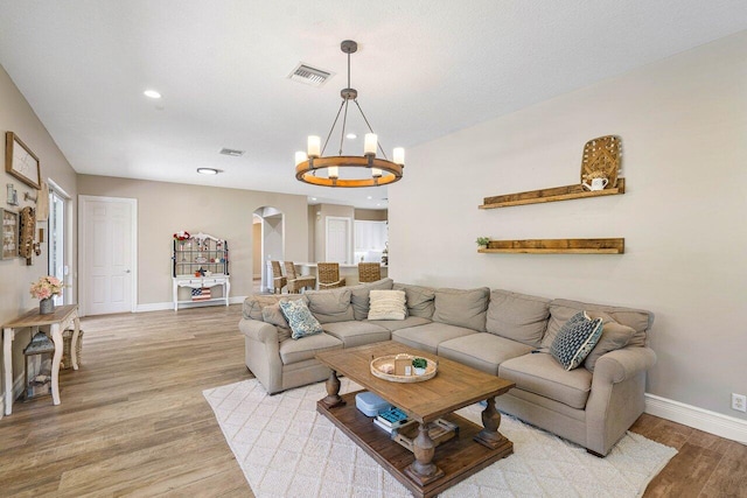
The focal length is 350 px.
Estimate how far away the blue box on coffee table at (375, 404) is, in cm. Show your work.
Opposite edges: (356, 393), (383, 412)
Physical size ~ 23.4 cm
Size in the image = sqrt((383 - 356)**2 + (412 - 393)**2) = 33 px
Distance = focal length * physical size / size in the image = 350 * 23.4 / 33 = 248.2 cm
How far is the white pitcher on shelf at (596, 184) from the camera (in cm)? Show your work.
Opposite edges: (581, 184), (609, 182)
Physical size ~ 24.7 cm
Size in the image = sqrt((609 - 581)**2 + (184 - 182)**2) = 28 px
Distance = focal length * physical size / size in the image = 350 * 24.7 / 28 = 308.8 cm
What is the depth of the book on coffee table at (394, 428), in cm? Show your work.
Opposite edges: (373, 421), (416, 423)
Physical size ~ 28.2 cm
Size in the image = sqrt((416 - 373)**2 + (423 - 421)**2) = 43 px
Distance = focal length * physical size / size in the image = 350 * 28.2 / 43 = 229.5 cm
